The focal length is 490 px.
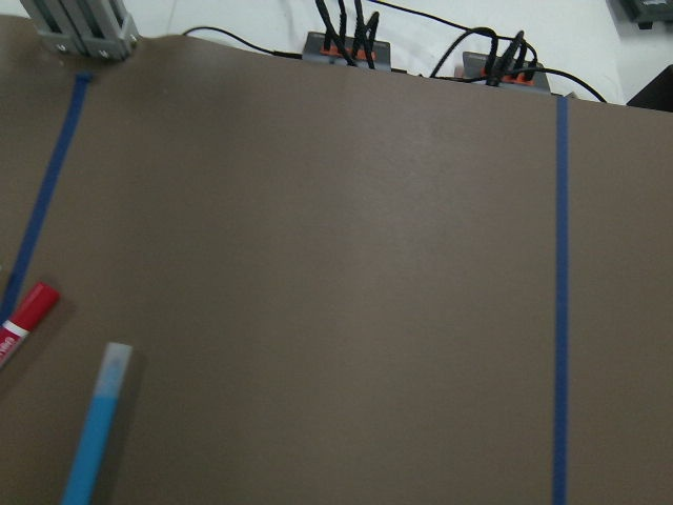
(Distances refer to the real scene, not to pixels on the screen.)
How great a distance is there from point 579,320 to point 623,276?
2.14 inches

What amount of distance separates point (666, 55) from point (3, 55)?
27.65 inches

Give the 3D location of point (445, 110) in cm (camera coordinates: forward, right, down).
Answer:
(41.4, 9.2, -11.9)

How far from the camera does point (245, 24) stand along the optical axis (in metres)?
0.549

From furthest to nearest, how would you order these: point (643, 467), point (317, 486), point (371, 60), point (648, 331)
point (371, 60) → point (648, 331) → point (643, 467) → point (317, 486)

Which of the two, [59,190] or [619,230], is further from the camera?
[619,230]

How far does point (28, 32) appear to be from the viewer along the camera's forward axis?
0.401 m

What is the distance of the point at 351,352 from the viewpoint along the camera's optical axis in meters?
0.348

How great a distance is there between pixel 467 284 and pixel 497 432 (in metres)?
0.107

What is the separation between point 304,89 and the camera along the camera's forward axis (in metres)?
0.408

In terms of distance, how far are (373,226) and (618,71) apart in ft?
1.347

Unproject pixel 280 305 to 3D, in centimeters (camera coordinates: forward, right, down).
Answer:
(35.3, -4.1, 4.0)

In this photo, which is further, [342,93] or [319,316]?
[342,93]

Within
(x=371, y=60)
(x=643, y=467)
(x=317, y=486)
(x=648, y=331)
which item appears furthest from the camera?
(x=371, y=60)

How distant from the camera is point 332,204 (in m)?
0.380

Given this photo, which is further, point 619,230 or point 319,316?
point 619,230

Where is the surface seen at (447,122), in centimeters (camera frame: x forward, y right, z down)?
(41.0, 9.3, -10.9)

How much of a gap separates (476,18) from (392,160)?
0.982 ft

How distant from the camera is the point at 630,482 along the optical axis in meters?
0.339

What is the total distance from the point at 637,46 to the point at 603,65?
58 millimetres

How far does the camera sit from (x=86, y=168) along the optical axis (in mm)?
371

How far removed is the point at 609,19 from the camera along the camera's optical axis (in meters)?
0.593

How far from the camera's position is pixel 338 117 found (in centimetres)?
40.3
